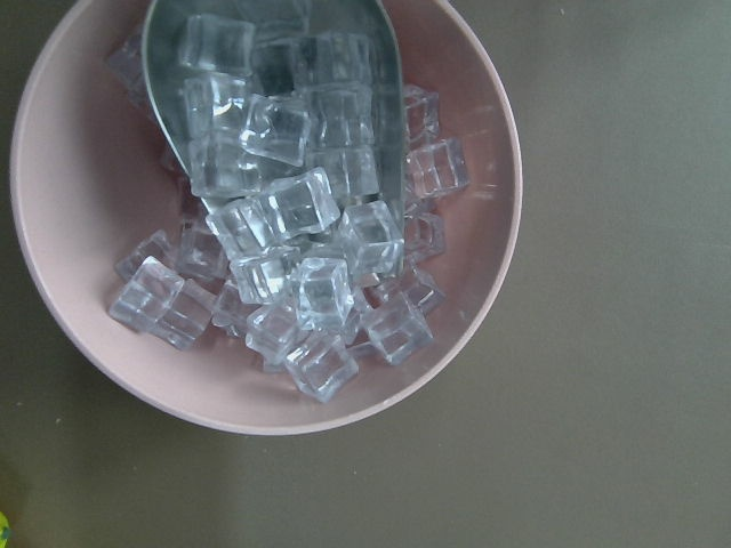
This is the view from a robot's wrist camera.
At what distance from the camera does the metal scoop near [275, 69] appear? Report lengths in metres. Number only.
0.215
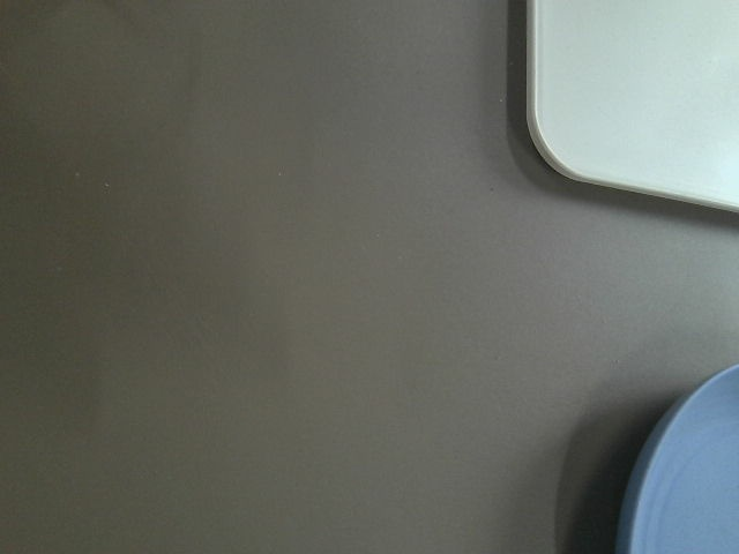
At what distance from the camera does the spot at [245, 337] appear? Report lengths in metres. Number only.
0.235
